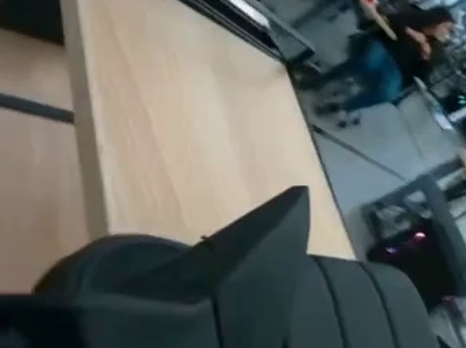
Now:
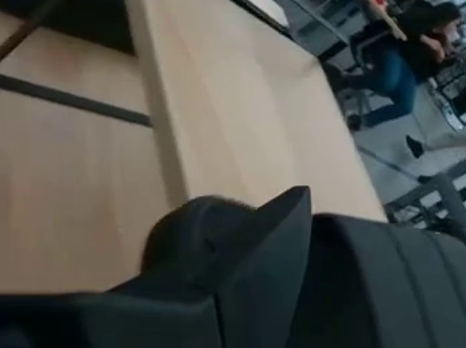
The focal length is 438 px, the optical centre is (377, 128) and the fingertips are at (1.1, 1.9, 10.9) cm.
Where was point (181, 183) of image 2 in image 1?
[101, 208]
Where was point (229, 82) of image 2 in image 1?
[175, 95]
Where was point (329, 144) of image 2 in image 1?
[288, 157]
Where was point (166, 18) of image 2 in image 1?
[104, 26]
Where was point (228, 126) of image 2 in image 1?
[167, 143]
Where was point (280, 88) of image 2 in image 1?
[238, 97]
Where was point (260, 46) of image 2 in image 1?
[217, 53]
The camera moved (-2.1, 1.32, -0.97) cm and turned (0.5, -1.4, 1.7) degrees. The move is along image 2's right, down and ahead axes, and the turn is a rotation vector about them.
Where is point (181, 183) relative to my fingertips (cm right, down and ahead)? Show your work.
In image 1: (101, 208)
Lens distortion: small
With the camera's turn undone = (101, 208) rotated by (-0.5, 1.4, -1.7) degrees = (118, 219)
Shift in x = 118 - 181 = -63 px
Pixels from centre = 118 - 377 = -259 px
Depth = (focal length × move right - pixels from centre × move ahead) / shift = (438 × (-2.1) - (-259) × (-0.97)) / (-63) = (-919.8 - 251.23) / (-63) = -1171.03 / (-63) = 18.6 cm
Right of the camera = (x - centre x) × depth / focal length = (181 - 377) × 18.6 / 438 = -8.3 cm
Down from the camera = (y - centre y) × depth / focal length = (183 - 128) × 18.6 / 438 = 2.3 cm
Offset = (right, down, depth) - fingertips = (-8.3, 2.3, 18.6) - (1.1, 1.9, 10.9) = (-9.4, 0.4, 7.7) cm
Between the fingers? no
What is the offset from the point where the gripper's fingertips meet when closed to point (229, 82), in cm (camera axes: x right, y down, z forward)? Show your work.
In image 1: (175, 95)
Lens distortion: small
With the camera's turn undone = (175, 95) rotated by (-0.5, 1.4, -1.7) degrees = (187, 105)
Shift in x = 187 - 229 = -42 px
Pixels from centre = 187 - 377 = -190 px
Depth = (focal length × move right - pixels from centre × move ahead) / shift = (438 × (-2.1) - (-190) × (-0.97)) / (-42) = (-919.8 - 184.3) / (-42) = -1104.1 / (-42) = 26.3 cm
Right of the camera = (x - centre x) × depth / focal length = (229 - 377) × 26.3 / 438 = -8.9 cm
Down from the camera = (y - centre y) × depth / focal length = (82 - 128) × 26.3 / 438 = -2.8 cm
Offset = (right, down, depth) - fingertips = (-8.9, -2.8, 26.3) - (1.1, 1.9, 10.9) = (-10.0, -4.7, 15.4) cm
Between the fingers? no
